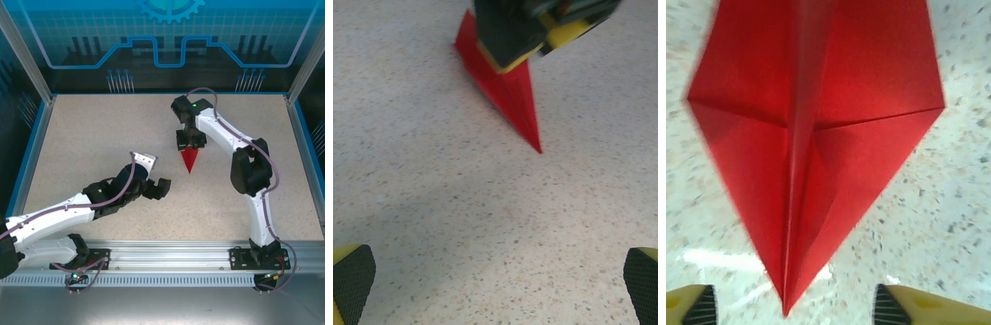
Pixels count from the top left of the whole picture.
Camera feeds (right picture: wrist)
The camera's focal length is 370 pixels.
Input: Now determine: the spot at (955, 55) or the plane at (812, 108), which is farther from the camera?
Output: It would be the spot at (955, 55).
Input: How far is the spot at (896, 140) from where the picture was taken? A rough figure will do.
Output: Approximately 14 centimetres.
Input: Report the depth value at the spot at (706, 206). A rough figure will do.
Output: Around 17 centimetres.
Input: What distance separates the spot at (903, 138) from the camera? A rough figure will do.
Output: Around 14 centimetres.
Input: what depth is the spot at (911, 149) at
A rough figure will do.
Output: It's roughly 15 centimetres from the lens.
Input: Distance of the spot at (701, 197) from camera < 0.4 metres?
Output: Yes.
